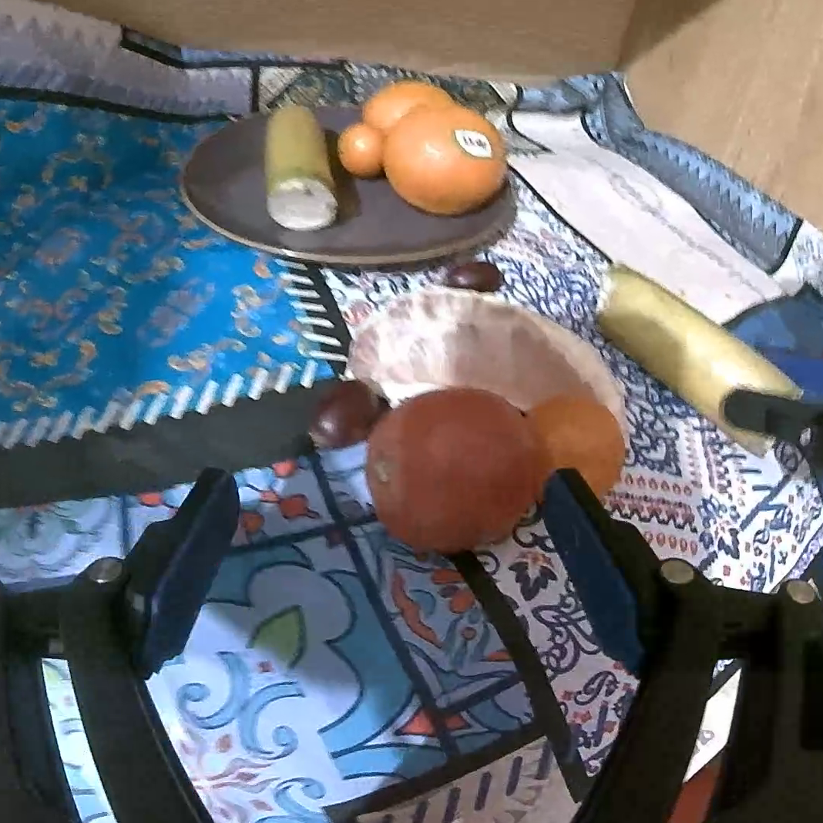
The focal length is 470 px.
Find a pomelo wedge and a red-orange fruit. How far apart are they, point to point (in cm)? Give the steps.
Pomelo wedge: at (468, 346), depth ≈ 17.5 cm
Red-orange fruit: at (451, 469), depth ≈ 11.6 cm
Difference in the image plane ≈ 3.4 cm
Depth difference = 17.5 - 11.6 = 5.9 cm
Straight-line distance = √(difference in the image plane² + depth difference²) = √(3.4² + 5.9²) = 6.8 cm
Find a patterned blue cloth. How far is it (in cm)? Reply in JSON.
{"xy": [68, 269], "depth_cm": 20.1}
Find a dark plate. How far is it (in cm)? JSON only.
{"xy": [237, 192], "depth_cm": 25.2}
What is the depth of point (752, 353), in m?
0.164
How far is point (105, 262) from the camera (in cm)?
21.0
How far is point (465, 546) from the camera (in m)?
0.122
